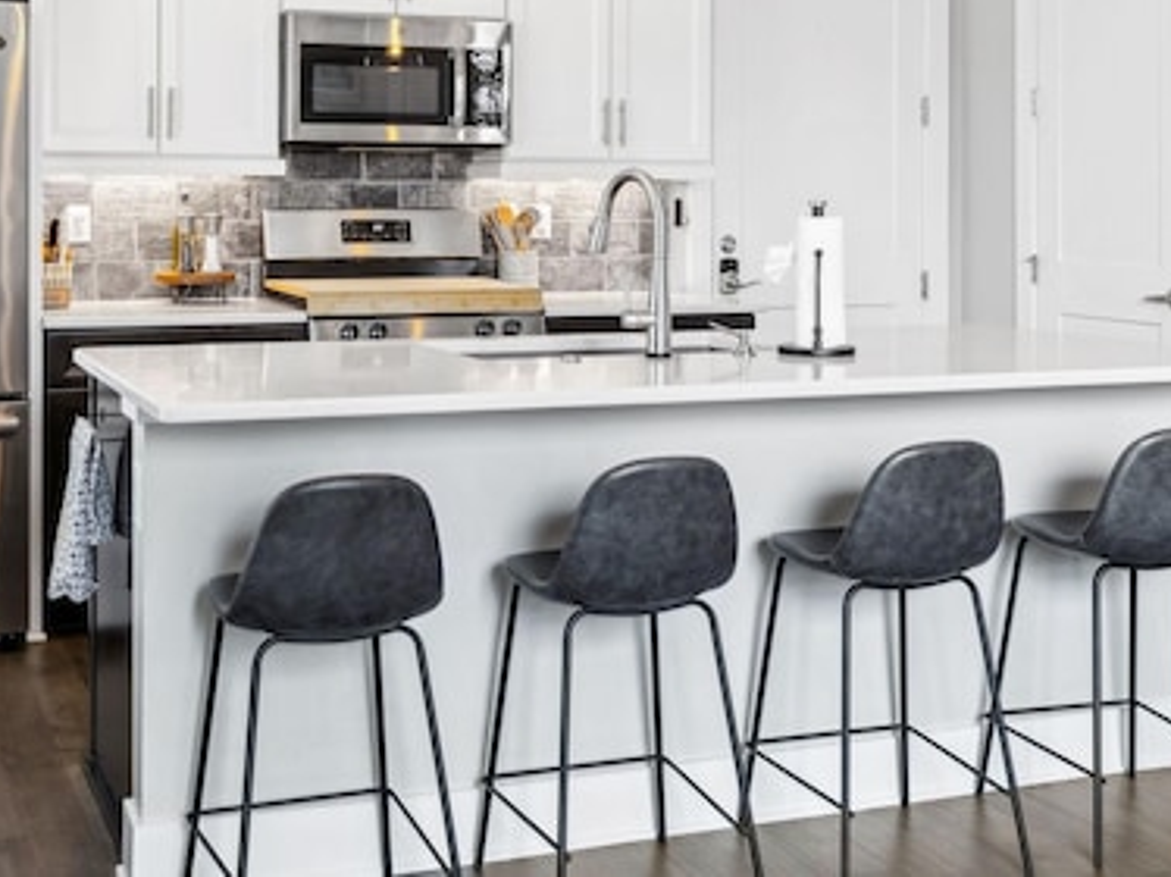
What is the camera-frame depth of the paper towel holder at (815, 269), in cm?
370.7
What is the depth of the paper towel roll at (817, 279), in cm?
370.9
